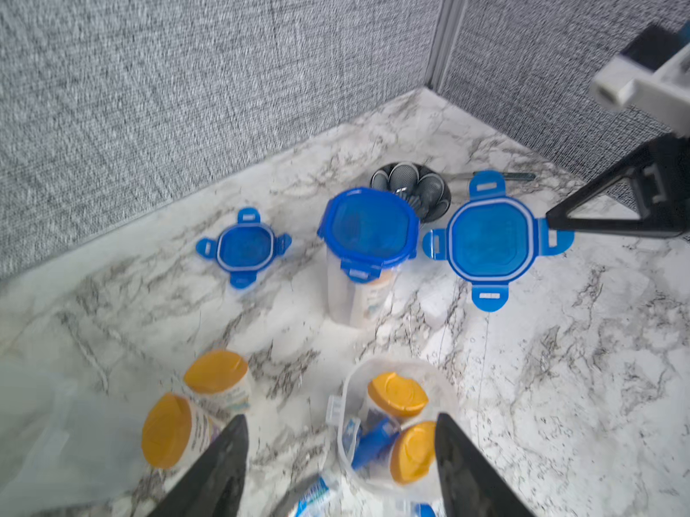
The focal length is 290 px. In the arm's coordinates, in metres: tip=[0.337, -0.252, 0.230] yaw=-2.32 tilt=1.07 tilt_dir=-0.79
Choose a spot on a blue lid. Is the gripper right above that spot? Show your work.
Blue lid: pixel (246, 246)
Spot straight below the gripper: (320, 458)
Offset right in the image ~ -0.103 m
Offset up in the image ~ 0.225 m
Image right, in the arm's axes = (cos(yaw), sin(yaw)) = (cos(-2.32), sin(-2.32)) = (-0.681, -0.732)
Image up, in the arm's axes = (-sin(yaw), cos(yaw)) = (0.732, -0.681)
Move = offset right * image right + offset up * image up = -0.103 * (-0.681, -0.732) + 0.225 * (0.732, -0.681) = (0.235, -0.078) m
Goal = tip + move = (0.337, -0.252) + (0.235, -0.078) = (0.572, -0.330) m
Distance to move = sqrt(0.235**2 + (-0.078)**2) = 0.248 m
Lined up (within 0.02 m)? 0.248 >= 0.02, so no
